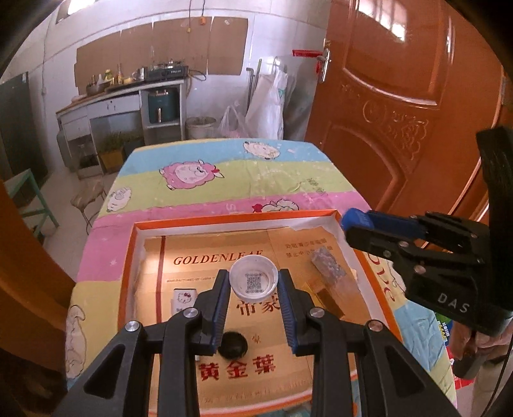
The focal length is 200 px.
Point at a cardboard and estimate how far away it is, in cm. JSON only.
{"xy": [220, 61], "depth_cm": 135.8}
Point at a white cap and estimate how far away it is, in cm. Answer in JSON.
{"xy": [253, 275], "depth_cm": 12.2}
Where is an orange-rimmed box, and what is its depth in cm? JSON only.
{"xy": [170, 255], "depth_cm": 23.4}
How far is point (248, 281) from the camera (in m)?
0.12
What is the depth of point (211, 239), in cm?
26.0
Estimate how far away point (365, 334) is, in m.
0.06
